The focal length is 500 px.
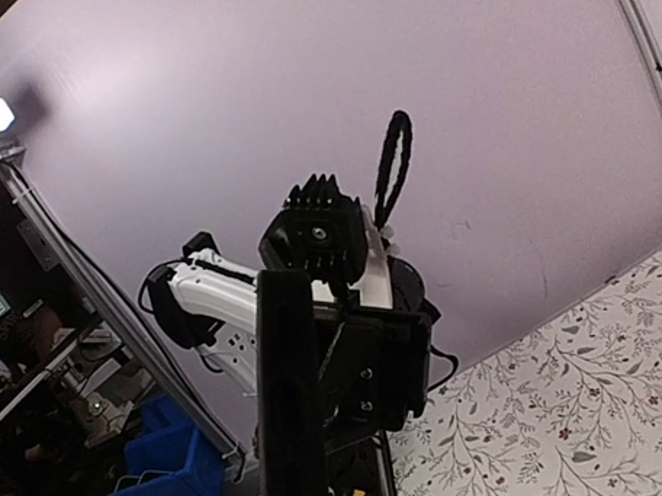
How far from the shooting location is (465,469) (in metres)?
0.62

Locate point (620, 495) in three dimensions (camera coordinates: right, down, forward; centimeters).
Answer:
(33.2, 27.2, 44.5)

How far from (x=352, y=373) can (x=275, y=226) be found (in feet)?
0.48

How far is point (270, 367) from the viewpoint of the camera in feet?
0.30

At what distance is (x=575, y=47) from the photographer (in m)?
0.69

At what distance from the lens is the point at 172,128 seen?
716mm

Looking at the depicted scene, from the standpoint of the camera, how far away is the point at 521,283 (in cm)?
83.0

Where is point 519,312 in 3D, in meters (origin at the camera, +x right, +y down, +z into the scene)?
(0.340, 0.114, 0.847)

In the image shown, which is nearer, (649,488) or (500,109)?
(649,488)

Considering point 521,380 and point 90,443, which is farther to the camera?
point 90,443

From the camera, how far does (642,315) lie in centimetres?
65.4

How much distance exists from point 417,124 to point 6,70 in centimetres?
67.8

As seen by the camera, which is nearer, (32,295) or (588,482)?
(588,482)

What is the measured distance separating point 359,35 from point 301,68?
99 millimetres

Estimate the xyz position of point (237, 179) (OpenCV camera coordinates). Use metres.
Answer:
(-0.143, -0.107, 0.748)

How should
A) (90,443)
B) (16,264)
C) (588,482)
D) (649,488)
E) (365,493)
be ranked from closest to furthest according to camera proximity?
(649,488), (588,482), (365,493), (16,264), (90,443)

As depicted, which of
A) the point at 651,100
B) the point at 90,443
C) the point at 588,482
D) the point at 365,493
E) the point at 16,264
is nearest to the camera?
the point at 588,482

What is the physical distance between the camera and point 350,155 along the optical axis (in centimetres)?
74.4

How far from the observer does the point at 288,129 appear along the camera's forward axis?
726 millimetres

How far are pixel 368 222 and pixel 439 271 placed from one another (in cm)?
58.6

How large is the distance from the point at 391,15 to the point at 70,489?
12.201 feet

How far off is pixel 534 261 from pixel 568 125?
0.24m

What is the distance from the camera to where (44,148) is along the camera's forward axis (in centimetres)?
71.2
